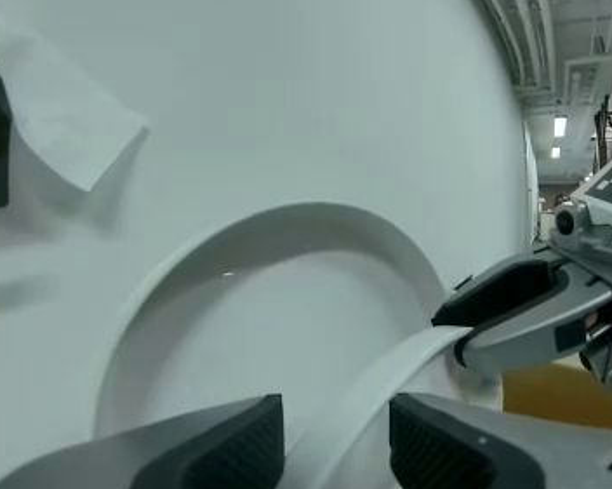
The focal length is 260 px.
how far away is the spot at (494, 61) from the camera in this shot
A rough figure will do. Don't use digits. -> One hundred sixty-one centimetres
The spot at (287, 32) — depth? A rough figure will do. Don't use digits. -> Thirty-eight centimetres
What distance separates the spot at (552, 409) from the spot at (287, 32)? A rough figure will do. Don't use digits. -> Ninety-four centimetres
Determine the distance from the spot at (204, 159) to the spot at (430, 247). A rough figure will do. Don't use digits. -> Sixty-six centimetres
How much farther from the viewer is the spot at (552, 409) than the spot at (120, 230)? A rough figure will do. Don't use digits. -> Twelve centimetres
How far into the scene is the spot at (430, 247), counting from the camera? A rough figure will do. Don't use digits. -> Seventy-three centimetres
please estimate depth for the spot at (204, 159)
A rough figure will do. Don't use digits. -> Thirty-one centimetres
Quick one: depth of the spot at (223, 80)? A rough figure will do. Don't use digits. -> Thirty-two centimetres
